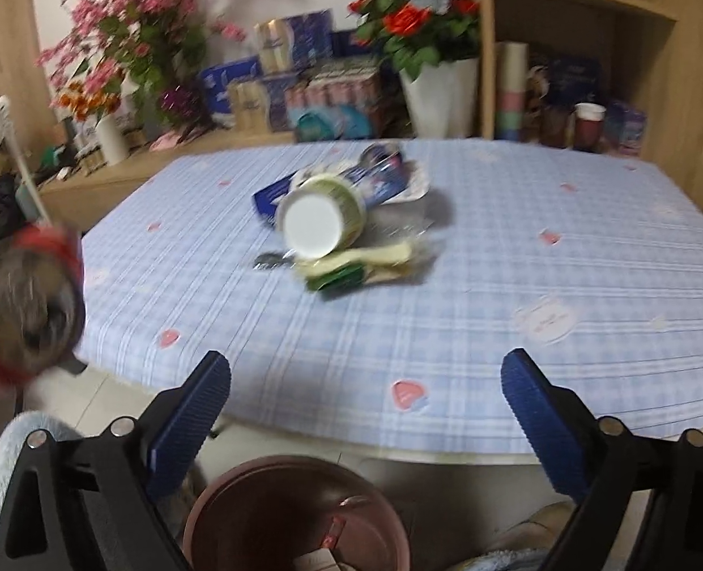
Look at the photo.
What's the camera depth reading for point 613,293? 30.1 cm
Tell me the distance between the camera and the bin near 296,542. 47.5 cm
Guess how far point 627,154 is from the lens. 59.9 cm
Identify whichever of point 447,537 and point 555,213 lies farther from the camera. point 447,537
